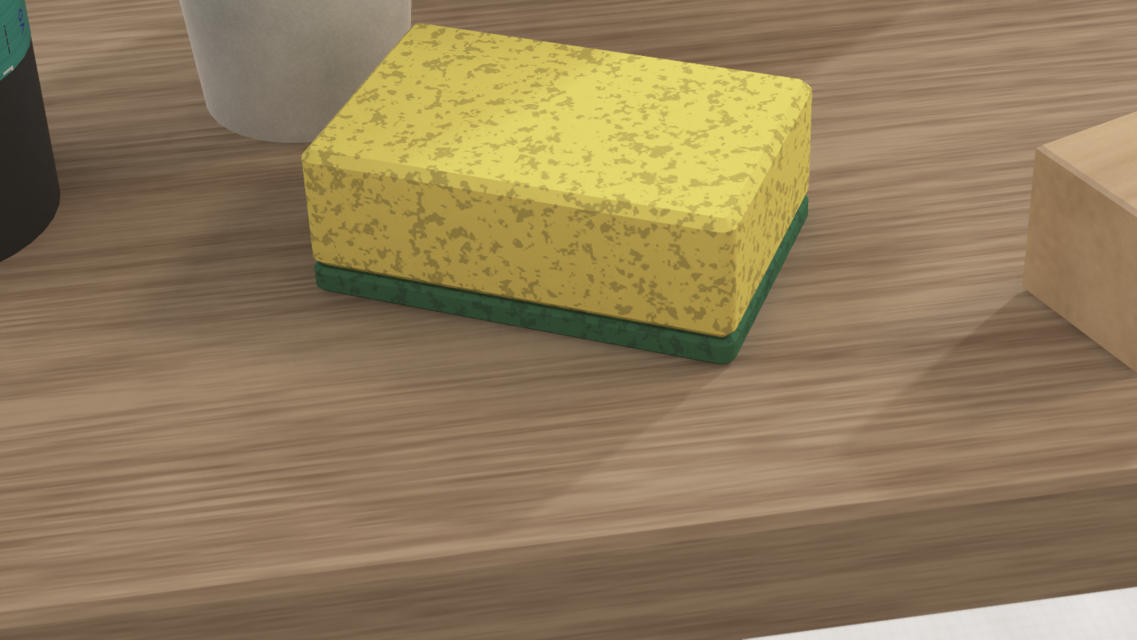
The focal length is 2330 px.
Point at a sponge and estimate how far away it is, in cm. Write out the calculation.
Position in the image: (563, 190)
Endpoints: (303, 154), (800, 227)
Span in pixels = √((800 - 303)² + (227 - 154)²) = 502 px
Real span ≈ 10.5 cm
Distance from the camera = focal length × real span / span in pixels = 2330 × 10.5 / 502 = 48.7 cm
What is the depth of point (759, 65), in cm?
55.6
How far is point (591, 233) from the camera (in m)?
0.45
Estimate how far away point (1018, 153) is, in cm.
52.0
